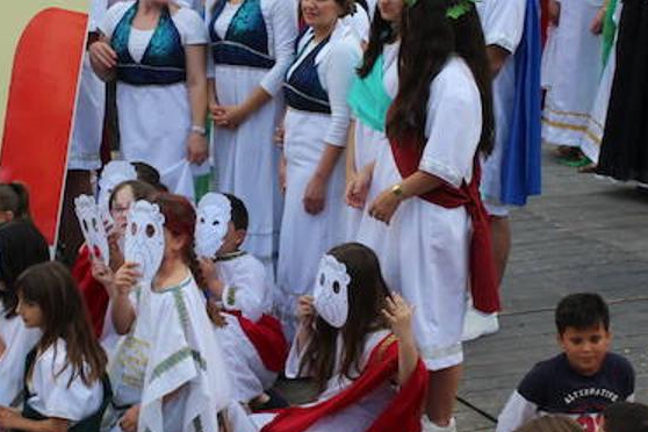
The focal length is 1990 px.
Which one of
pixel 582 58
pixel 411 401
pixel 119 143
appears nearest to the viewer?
pixel 411 401

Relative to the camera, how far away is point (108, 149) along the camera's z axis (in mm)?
9399

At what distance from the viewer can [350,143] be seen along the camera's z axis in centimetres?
775

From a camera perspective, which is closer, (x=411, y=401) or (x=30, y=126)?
(x=411, y=401)

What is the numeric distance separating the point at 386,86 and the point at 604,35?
12.6 ft

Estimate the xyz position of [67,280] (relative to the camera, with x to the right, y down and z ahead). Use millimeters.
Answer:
(-858, 216, 6661)

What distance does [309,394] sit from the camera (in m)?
7.46

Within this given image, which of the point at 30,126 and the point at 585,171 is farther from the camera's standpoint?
the point at 585,171

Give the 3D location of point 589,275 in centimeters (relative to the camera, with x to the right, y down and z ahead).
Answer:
(120, 27, 908)

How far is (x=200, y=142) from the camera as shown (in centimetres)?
875

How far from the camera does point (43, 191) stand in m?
8.81

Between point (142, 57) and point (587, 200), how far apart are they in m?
2.93

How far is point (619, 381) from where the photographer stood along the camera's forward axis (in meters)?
6.30

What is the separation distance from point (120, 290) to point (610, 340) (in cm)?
172

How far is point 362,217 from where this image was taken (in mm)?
7401

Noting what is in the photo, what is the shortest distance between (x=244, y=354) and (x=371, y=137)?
929 millimetres

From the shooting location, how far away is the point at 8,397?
6876 mm

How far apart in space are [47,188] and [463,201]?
8.23 feet

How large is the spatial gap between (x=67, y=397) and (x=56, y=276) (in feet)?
1.33

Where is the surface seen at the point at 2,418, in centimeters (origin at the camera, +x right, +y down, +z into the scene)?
(-107, 68, 664)

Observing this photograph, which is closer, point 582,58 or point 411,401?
point 411,401

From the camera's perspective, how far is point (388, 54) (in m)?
7.49

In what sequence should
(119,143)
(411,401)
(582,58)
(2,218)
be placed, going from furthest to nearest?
(582,58), (119,143), (2,218), (411,401)
